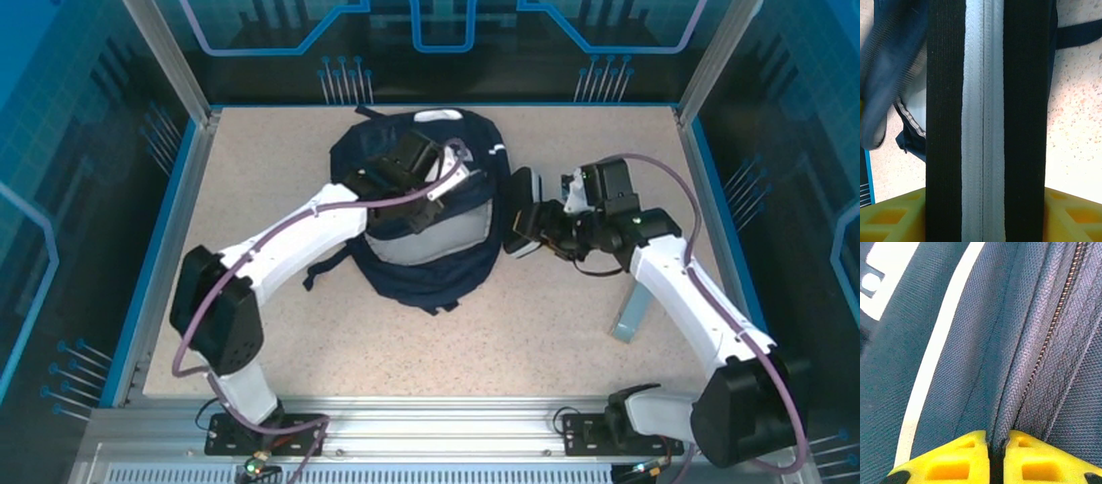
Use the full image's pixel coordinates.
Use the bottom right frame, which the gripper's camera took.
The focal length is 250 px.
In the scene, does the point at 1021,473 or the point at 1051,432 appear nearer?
the point at 1021,473

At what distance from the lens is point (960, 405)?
0.391ft

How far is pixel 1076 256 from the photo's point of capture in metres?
0.080

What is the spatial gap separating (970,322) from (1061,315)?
49 mm

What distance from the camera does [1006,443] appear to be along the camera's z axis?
3.16 inches

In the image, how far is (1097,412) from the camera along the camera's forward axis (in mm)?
83

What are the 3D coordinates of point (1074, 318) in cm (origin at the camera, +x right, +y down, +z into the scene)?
(3.2, -1.5, 8.4)

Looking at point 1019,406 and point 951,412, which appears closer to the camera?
point 1019,406

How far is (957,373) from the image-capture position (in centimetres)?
12.1

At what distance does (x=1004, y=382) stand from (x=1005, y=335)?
0.052 ft

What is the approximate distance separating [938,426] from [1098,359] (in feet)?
0.258

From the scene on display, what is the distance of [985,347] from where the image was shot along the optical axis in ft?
0.377

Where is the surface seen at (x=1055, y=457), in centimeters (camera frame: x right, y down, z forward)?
(2.1, 2.7, 7.0)

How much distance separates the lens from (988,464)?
2.69 inches

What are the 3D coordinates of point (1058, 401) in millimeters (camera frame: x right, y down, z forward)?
(27, 14, 87)

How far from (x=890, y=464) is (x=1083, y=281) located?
0.432ft

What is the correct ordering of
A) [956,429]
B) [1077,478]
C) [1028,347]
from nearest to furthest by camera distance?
[1077,478] < [1028,347] < [956,429]

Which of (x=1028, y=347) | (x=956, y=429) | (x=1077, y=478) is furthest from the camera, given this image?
(x=956, y=429)

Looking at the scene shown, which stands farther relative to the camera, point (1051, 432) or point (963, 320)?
point (963, 320)

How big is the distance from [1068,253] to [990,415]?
2.39 inches

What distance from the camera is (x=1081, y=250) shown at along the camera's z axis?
80 mm

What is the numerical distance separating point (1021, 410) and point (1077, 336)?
0.032 metres

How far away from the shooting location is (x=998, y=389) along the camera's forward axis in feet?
0.278
